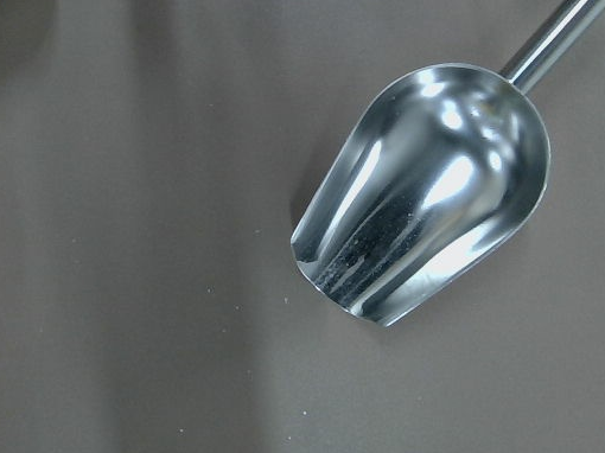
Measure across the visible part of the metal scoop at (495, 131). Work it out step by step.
Physical size ≈ 8.1 cm
Edges: (444, 64), (543, 192)
Size in the image = √((543 - 444)² + (192 - 64)²) = 162 px
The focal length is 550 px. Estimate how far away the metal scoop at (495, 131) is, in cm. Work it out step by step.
Distance from the camera = focal length × physical size / size in the image = 550 × 8.1 / 162 = 27.5 cm
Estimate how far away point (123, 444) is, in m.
0.31
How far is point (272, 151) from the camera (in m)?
0.32
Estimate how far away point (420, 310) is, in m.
0.31
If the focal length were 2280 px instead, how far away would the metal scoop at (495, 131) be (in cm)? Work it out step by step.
Distance from the camera = focal length × physical size / size in the image = 2280 × 8.1 / 162 = 114.0 cm
